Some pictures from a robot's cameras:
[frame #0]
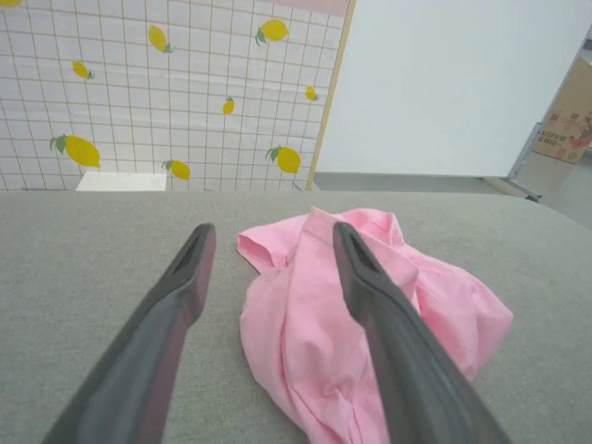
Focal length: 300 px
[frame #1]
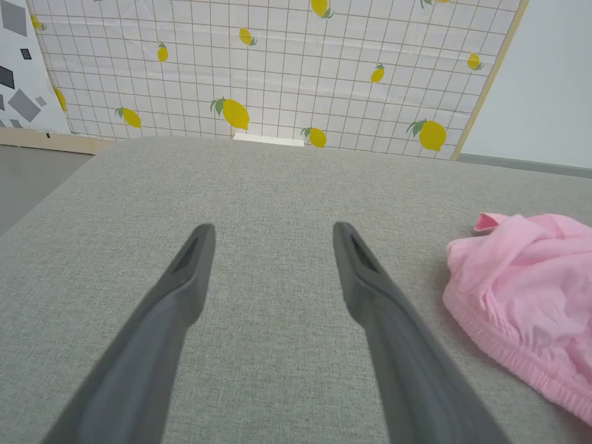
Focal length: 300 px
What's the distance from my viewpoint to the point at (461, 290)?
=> The picture puts the point at (461, 290) at a depth of 22.3 centimeters.
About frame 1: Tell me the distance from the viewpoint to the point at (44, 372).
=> The distance from the camera to the point at (44, 372) is 16.5 centimeters.
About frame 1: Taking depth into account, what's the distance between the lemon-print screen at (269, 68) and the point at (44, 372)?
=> Going straight from the lemon-print screen at (269, 68) to the point at (44, 372) covers 78.1 centimeters.
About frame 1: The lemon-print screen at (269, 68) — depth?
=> The lemon-print screen at (269, 68) lies at roughly 76.8 centimeters from the camera.
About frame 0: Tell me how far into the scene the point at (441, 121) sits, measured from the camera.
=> The depth of the point at (441, 121) is 119.7 centimeters.
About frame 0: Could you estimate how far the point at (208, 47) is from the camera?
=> The range from the camera to the point at (208, 47) is 67.2 centimeters.
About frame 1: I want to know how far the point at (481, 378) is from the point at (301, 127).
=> The distance of the point at (481, 378) from the point at (301, 127) is about 77.4 centimeters.
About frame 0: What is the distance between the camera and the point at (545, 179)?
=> The depth at the point at (545, 179) is 175.7 centimeters.
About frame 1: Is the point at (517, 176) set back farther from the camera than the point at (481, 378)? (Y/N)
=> Y
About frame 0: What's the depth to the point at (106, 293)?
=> The range from the camera to the point at (106, 293) is 22.5 centimeters.
